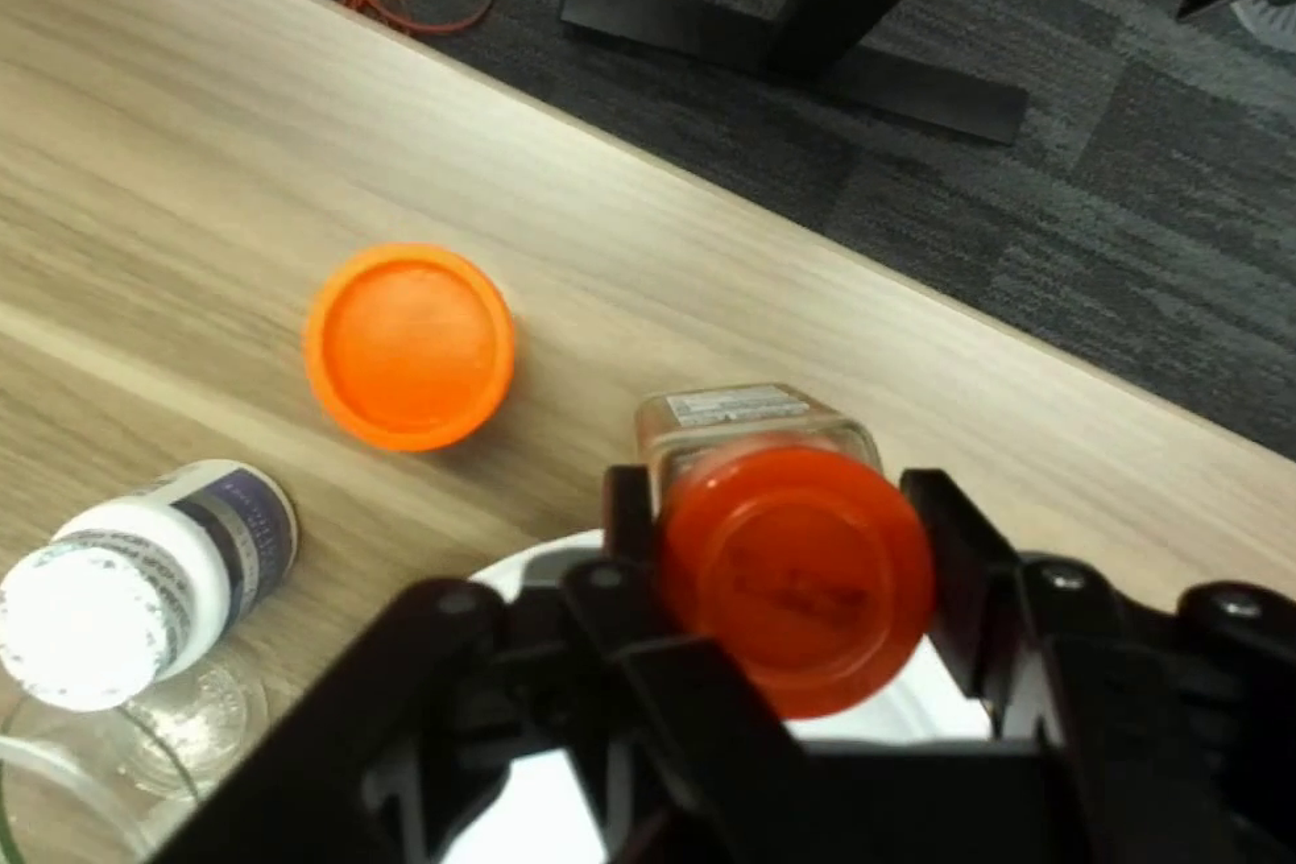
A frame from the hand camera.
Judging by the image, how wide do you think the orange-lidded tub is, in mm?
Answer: ~52mm
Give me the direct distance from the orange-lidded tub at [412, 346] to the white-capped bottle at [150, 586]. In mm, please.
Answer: ~81mm
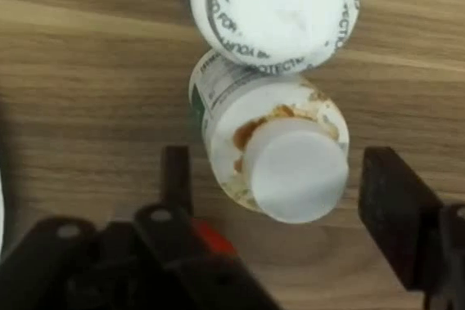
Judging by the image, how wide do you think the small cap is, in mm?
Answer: ~28mm
